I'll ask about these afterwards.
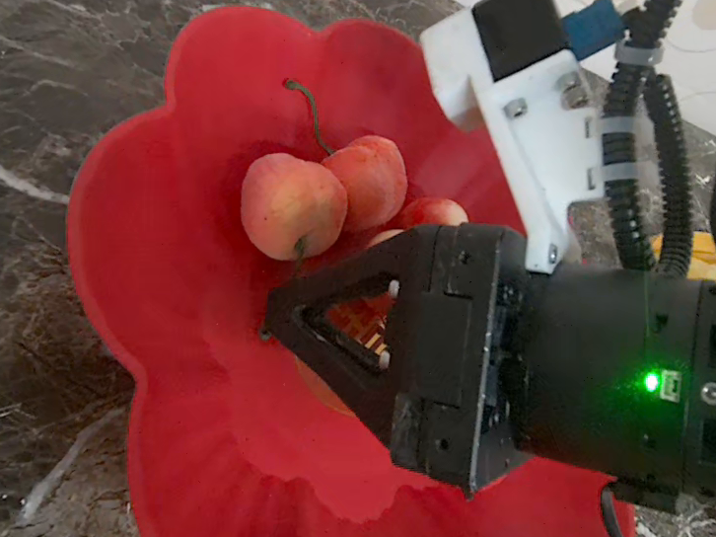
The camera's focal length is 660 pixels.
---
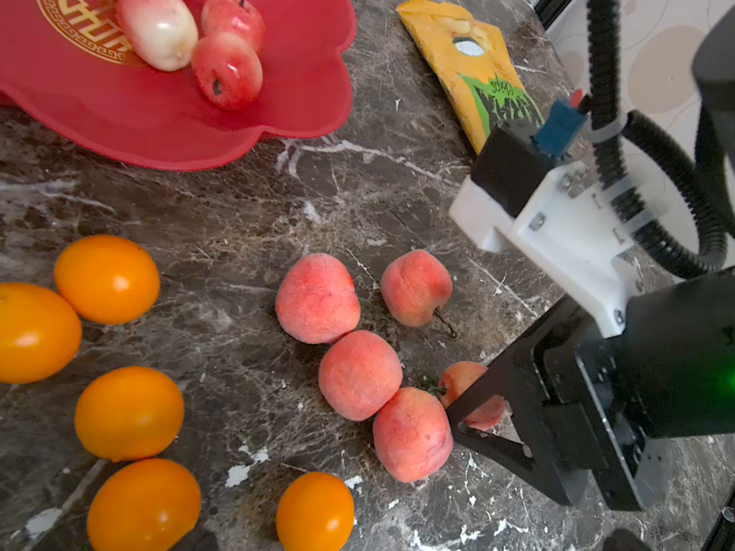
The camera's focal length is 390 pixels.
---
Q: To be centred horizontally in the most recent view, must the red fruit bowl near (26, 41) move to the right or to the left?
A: right
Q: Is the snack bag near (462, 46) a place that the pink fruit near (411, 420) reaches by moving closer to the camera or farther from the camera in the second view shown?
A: farther
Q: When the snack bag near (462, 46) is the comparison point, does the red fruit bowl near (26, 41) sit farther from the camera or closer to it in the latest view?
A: closer
